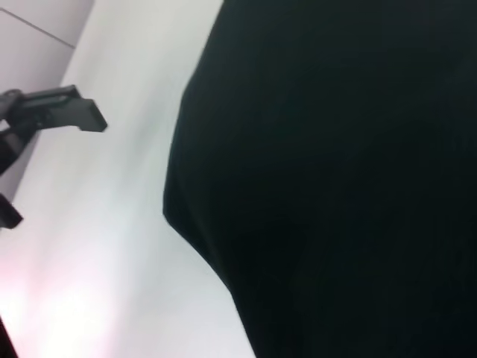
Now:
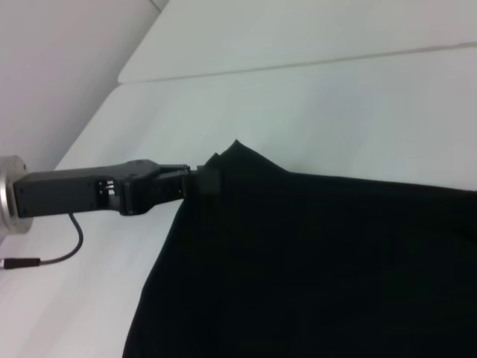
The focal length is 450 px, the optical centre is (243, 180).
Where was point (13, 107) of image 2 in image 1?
out of view
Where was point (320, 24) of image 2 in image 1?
out of view
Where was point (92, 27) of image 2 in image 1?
out of view
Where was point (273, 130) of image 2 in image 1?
out of view
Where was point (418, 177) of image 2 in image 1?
out of view
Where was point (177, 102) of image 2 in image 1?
out of view
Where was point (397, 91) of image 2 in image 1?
out of view
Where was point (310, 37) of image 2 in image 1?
out of view
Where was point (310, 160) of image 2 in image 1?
out of view
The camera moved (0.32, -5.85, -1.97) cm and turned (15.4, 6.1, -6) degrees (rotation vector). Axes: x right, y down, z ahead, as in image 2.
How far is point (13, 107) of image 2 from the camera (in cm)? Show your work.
Same point in image 1: out of view, so can't triangulate
Estimated depth ≈ 74.5 cm
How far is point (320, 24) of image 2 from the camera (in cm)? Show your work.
Same point in image 1: out of view, so can't triangulate
Estimated depth ≈ 50.1 cm
